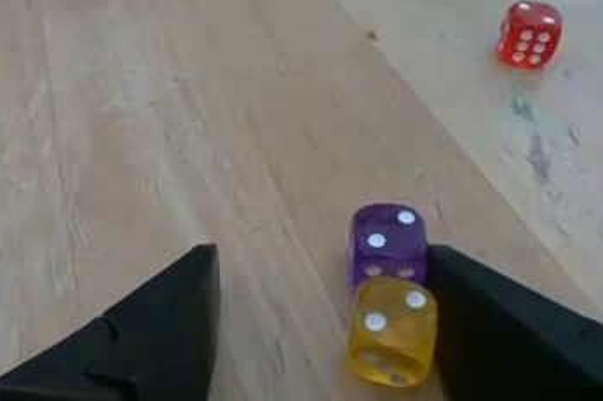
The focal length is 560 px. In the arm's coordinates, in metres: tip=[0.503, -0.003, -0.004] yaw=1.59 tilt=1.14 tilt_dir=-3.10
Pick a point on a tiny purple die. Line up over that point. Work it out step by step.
Tiny purple die: pixel (389, 241)
Where the gripper would land: (318, 274)
Error right in the image: about 0.012 m
Error up in the image: about -0.001 m
Image right, in the arm's axes = (cos(yaw), sin(yaw)) = (cos(1.59), sin(1.59)) = (-0.019, 1.000)
Image up, in the arm's axes = (-sin(yaw), cos(yaw)) = (-1.000, -0.019)
Move = error right * image right + error up * image up = 0.012 * (-0.019, 1.000) + (-0.001) * (-1.000, -0.019) = (0.001, 0.012) m
New position = tip + move = (0.503, -0.003) + (0.001, 0.012) = (0.504, 0.009) m
Distance to move = sqrt(0.001^2 + 0.012^2) = 0.012 m
Lined up to begin with (within 0.02 m)? 0.012 < 0.02, so yes
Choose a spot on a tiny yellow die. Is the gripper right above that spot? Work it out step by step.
Tiny yellow die: pixel (394, 332)
Where the gripper would land: (318, 274)
Error right in the image: about 0.010 m
Error up in the image: about -0.019 m
Image right, in the arm's axes = (cos(yaw), sin(yaw)) = (cos(1.59), sin(1.59)) = (-0.019, 1.000)
Image up, in the arm's axes = (-sin(yaw), cos(yaw)) = (-1.000, -0.019)
Move = error right * image right + error up * image up = 0.010 * (-0.019, 1.000) + (-0.019) * (-1.000, -0.019) = (0.019, 0.010) m
New position = tip + move = (0.503, -0.003) + (0.019, 0.010) = (0.522, 0.007) m
Distance to move = sqrt(0.019^2 + 0.010^2) = 0.021 m
Lined up (within 0.02 m)? 0.021 >= 0.02, so no
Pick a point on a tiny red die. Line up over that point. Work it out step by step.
Tiny red die: pixel (528, 35)
Where the gripper would land: (318, 274)
Error right in the image: about 0.060 m
Error up in the image: about 0.068 m
Image right, in the arm's axes = (cos(yaw), sin(yaw)) = (cos(1.59), sin(1.59)) = (-0.019, 1.000)
Image up, in the arm's axes = (-sin(yaw), cos(yaw)) = (-1.000, -0.019)
Move = error right * image right + error up * image up = 0.060 * (-0.019, 1.000) + 0.068 * (-1.000, -0.019) = (-0.069, 0.059) m
New position = tip + move = (0.503, -0.003) + (-0.069, 0.059) = (0.434, 0.056) m
Distance to move = sqrt((-0.069)^2 + 0.059^2) = 0.091 m
Lined up to begin with (within 0.02 m)? 0.091 >= 0.02, so no
